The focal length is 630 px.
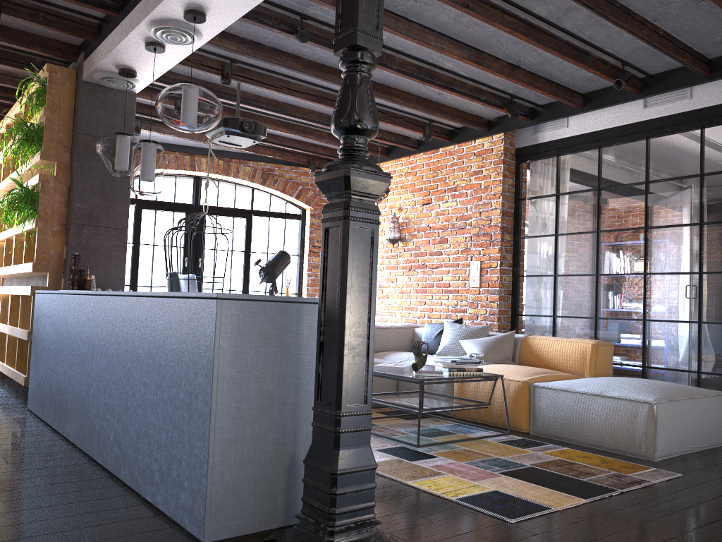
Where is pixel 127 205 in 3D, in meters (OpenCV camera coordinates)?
(-1.80, -0.54, 4.84)

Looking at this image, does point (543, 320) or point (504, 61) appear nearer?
point (504, 61)

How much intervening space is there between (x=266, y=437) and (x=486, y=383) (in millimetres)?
2682

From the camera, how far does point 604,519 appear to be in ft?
8.28

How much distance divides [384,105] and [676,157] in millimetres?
2543

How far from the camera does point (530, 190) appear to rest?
6030 millimetres

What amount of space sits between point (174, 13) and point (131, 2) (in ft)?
1.66

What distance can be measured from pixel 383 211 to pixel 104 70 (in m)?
3.74

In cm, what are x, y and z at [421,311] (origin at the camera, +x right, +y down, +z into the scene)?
(66, 40, 681)

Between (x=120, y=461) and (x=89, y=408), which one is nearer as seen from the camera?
(x=120, y=461)

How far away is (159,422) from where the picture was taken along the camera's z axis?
2.43m

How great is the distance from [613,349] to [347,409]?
354 centimetres

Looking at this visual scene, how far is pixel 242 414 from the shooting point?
2.15 m

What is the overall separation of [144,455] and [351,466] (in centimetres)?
100

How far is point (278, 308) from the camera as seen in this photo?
2.25 m

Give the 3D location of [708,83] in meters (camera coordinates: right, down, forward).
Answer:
(2.64, -1.45, 4.75)

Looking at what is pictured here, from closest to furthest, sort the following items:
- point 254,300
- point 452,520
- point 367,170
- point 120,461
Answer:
point 367,170 < point 254,300 < point 452,520 < point 120,461

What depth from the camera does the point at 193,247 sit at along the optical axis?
7.98 m

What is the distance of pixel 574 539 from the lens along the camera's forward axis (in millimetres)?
2283

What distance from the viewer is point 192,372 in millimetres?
2222

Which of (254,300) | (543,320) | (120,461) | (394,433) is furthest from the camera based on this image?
(543,320)

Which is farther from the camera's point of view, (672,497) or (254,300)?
(672,497)

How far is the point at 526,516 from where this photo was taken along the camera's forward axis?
2.49 m
